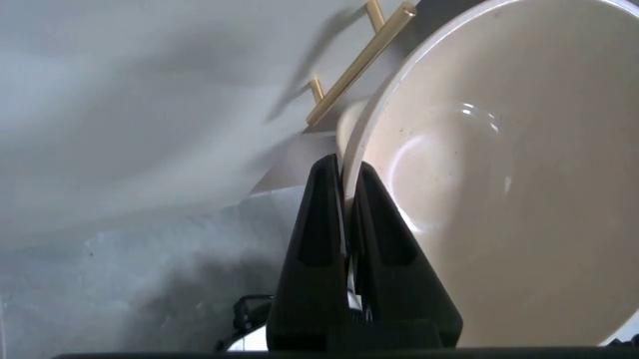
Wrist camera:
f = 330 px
Question: Distance of the brass handle at (360, 60) from the lens? In cm, please. Reply in plain English.
Answer: The depth is 24.1 centimeters.

Question: Calculate the distance from the brass handle at (360, 60) to the spot at (37, 77). In cm, please. Reply in plain English.
Answer: Somewhere around 19.8 centimeters.

Question: Distance of the spot at (407, 107) from the lens? In cm, please. Reply in plain English.
Answer: About 14.3 centimeters.

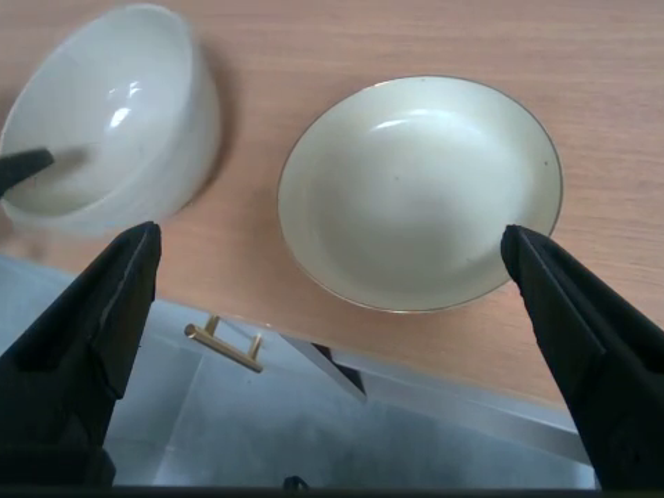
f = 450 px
Question: Distance of the shallow cream bowl at (421, 187) from the lens? In cm, please. Reply in plain English.
Answer: The depth is 29.3 centimeters.

Question: Calculate the distance from the spot at (237, 231) to the shallow cream bowl at (421, 187). In cm, please. Reply in plain English.
Answer: Somewhere around 13.0 centimeters.

Question: Distance of the deep white bowl at (116, 125) from the lens? In cm, please. Reply in plain English.
Answer: About 38.7 centimeters.

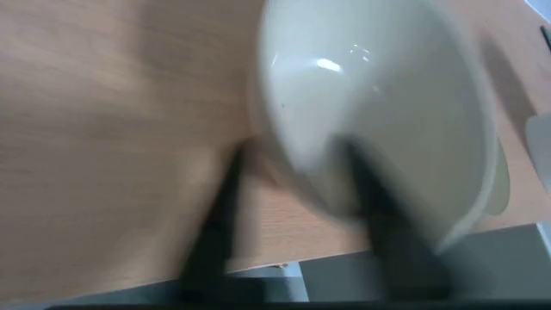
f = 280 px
Question: Distance of the spot at (368, 17) from the lens? In cm, please. Reply in plain English.
Answer: The depth is 14.2 centimeters.

Question: Calculate the distance from the spot at (289, 244) to the deep white bowl at (387, 112). In cm, please. Reply in plain English.
Answer: Somewhere around 10.2 centimeters.

Question: Distance of the spot at (289, 244) from the lens? In cm, please. Reply in plain English.
Answer: About 18.6 centimeters.

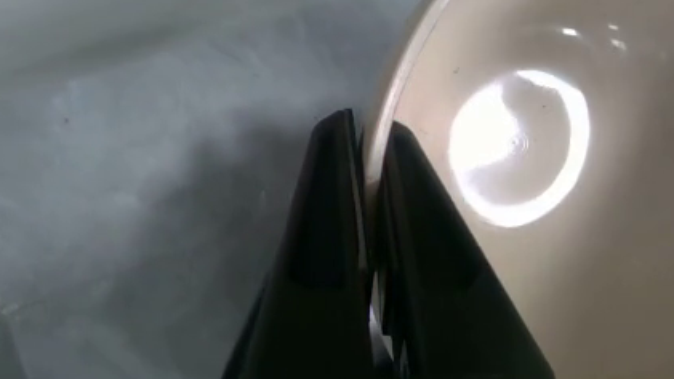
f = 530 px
Question: Distance of the spot at (525, 255) from the lens? In cm, please. Reply in plain English.
Answer: The depth is 16.6 centimeters.

Question: Calculate the distance from the spot at (311, 50) to the bowl at (615, 151). In cm, please. Reply in plain English.
Answer: Somewhere around 54.7 centimeters.

Question: Distance of the bowl at (615, 151) from the lens? In cm, please. Reply in plain English.
Answer: About 16.3 centimeters.

